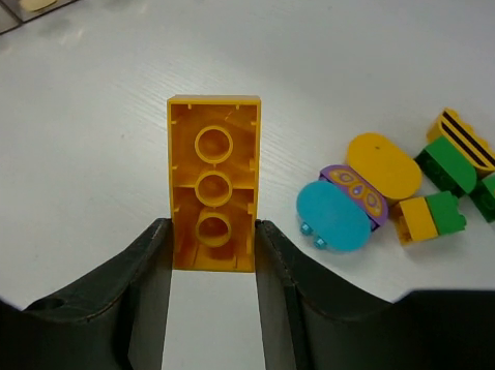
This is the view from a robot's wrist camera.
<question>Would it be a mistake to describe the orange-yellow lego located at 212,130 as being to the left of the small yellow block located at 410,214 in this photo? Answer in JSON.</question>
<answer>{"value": "no"}</answer>
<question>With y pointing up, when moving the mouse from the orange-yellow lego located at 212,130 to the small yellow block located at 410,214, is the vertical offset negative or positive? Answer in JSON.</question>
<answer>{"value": "negative"}</answer>
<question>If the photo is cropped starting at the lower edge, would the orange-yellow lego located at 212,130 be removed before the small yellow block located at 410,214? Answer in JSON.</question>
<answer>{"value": "no"}</answer>
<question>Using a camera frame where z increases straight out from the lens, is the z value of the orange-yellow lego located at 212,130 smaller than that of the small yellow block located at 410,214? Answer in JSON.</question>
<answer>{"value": "yes"}</answer>
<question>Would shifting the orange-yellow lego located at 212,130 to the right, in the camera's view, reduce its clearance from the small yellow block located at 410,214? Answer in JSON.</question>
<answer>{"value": "yes"}</answer>
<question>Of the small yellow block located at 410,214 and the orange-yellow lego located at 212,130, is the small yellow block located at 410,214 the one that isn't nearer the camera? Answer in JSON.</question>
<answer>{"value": "yes"}</answer>
